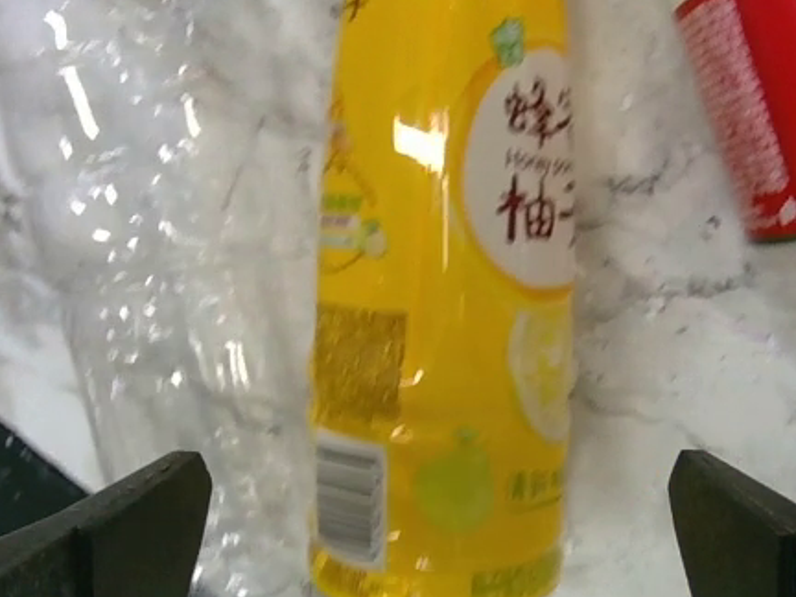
**What distance is the yellow-filled bottle from the robot's fingertips? Answer in cm.**
About 5.2 cm.

